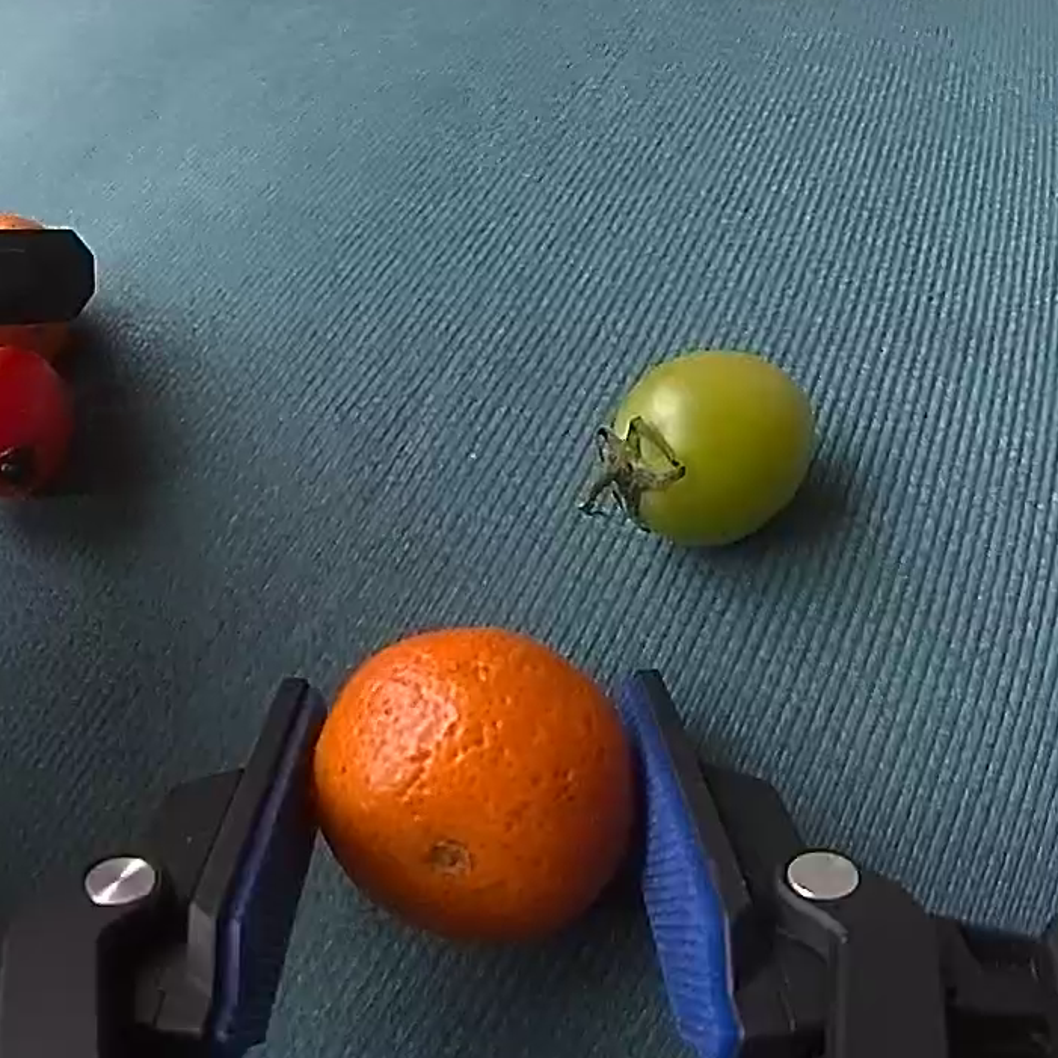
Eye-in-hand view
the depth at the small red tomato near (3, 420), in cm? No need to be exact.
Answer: 16
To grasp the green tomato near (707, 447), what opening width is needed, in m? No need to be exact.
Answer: 0.03
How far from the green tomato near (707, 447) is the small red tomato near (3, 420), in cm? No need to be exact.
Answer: 12
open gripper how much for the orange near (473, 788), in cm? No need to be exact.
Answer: 4
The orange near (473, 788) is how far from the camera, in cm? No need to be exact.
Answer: 9
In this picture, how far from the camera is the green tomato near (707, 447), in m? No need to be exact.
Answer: 0.12
